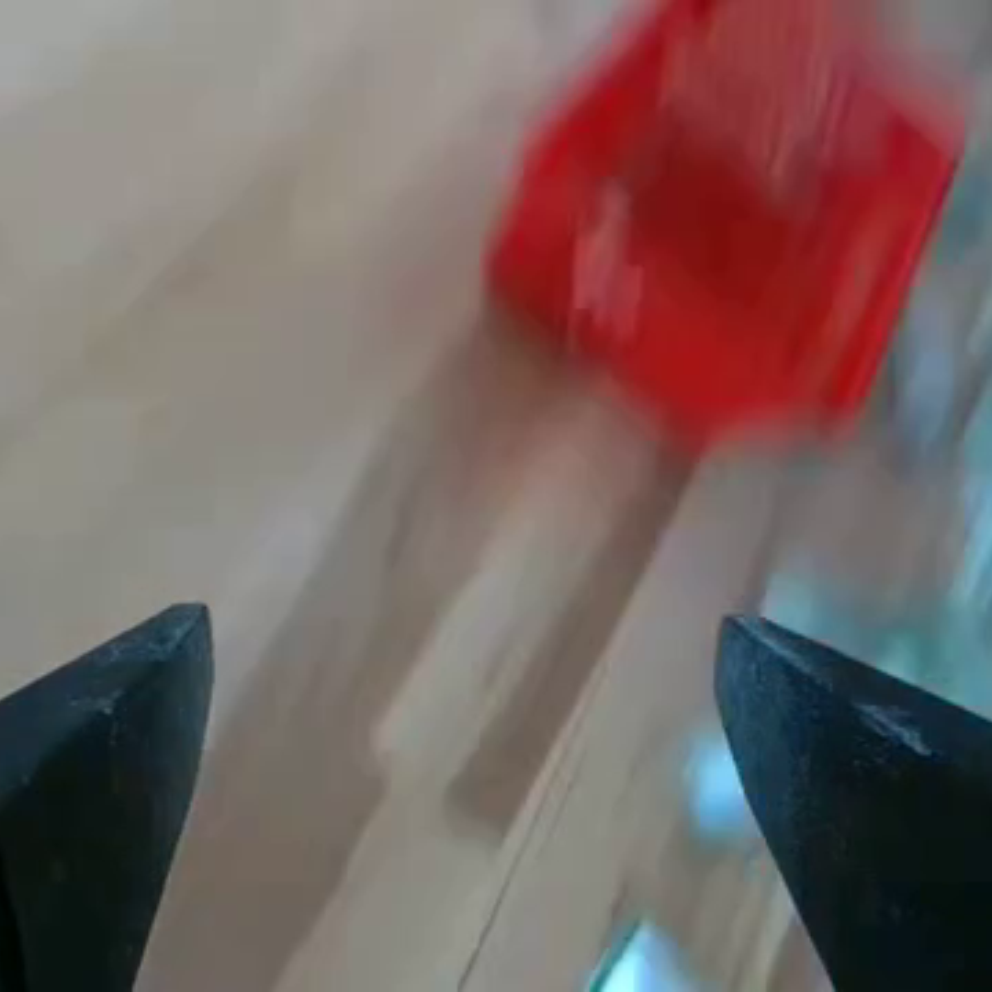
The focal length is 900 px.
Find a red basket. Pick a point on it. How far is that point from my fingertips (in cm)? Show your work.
Where the fingertips would meet: pixel (480, 660), depth ≈ 11.0 cm
Red basket: pixel (742, 161), depth ≈ 32.2 cm
Forward = object depth − fingertip depth = 32.2 − 11.0 = 21.2 cm
Right of the fingertips ≈ 11.5 cm
Down from the fingertips ≈ -14.3 cm
Distance = √(forward² + right² + down²) = √(21.2² + 11.5² + (-14.3)²) = 28.0 cm
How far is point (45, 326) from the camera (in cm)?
21.8
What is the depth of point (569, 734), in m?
0.239
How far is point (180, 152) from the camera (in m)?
0.246
